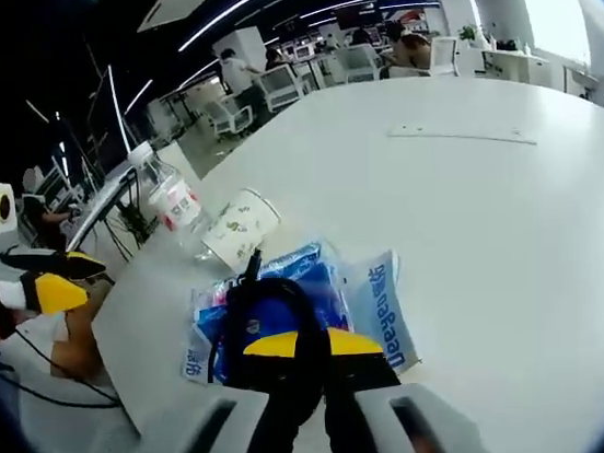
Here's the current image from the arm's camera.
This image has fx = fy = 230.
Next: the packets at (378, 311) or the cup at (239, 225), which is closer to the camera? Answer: The packets, I think.
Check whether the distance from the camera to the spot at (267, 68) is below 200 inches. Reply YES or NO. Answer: YES.
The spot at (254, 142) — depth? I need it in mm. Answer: Looks like 615 millimetres.
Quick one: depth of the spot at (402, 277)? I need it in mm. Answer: Roughly 182 millimetres.
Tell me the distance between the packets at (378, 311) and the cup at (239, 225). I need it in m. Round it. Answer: Around 0.16 metres, point to point.
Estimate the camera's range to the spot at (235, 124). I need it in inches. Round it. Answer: I'd estimate 106 inches.
